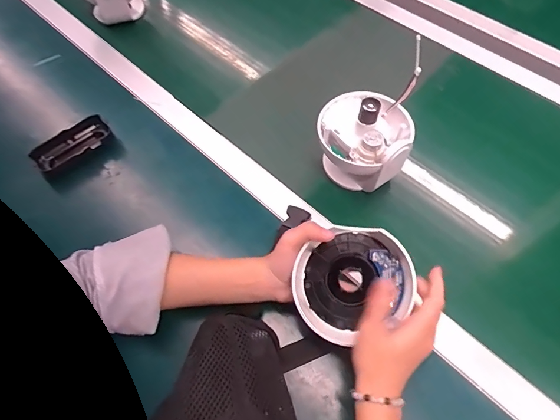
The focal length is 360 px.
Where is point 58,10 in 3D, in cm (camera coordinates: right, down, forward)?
(-45.9, -41.3, 75.5)

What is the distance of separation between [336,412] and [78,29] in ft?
2.633

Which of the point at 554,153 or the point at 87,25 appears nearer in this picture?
the point at 554,153

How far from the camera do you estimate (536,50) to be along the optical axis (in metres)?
0.656

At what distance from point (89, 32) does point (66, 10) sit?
0.354ft

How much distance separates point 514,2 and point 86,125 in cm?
112.3

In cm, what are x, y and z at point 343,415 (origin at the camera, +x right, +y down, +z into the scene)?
(6.4, 20.9, 36.9)

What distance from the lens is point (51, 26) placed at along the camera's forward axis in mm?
740

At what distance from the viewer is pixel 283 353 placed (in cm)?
39.6

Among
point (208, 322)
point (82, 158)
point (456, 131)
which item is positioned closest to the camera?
point (208, 322)

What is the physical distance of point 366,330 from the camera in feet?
1.084

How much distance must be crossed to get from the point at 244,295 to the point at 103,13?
2.035ft

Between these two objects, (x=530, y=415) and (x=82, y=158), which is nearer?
(x=530, y=415)

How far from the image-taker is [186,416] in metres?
0.321

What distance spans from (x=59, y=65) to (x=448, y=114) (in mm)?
677

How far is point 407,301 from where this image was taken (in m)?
0.360

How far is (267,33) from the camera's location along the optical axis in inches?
39.27

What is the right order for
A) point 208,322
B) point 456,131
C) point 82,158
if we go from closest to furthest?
point 208,322
point 82,158
point 456,131

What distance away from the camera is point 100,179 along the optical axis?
1.698ft

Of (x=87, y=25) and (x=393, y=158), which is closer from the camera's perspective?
(x=393, y=158)

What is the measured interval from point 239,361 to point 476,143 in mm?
542

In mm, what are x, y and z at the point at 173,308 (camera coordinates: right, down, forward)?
(-118, 109, 403)

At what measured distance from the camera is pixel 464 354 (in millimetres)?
394
